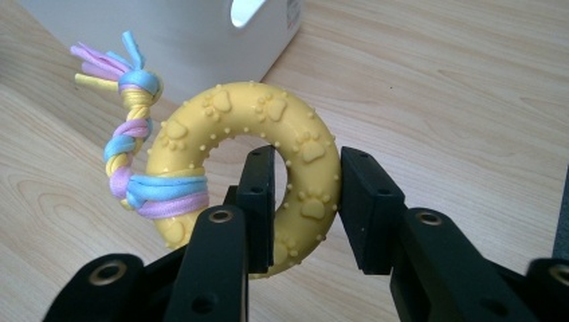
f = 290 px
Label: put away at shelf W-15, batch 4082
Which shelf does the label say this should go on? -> It should go on shelf W-15.
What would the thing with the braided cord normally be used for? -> It looks like a pet toy, normally used for a dog to chew on and play with.
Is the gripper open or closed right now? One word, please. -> Closed
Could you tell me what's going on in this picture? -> A black two-fingered gripper is holding a yellow ring decorated with raised paw prints, which has a braided cord of yellow, blue and purple tied to it. Below is a light wood-grain surface, with part of a white container at the top. A thin strip of something dark shows at the right edge.
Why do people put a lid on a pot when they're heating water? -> A lid keeps the heat and steam in, so the water boils faster.
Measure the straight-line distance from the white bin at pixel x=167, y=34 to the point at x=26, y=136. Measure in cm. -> 22.2 centimetres
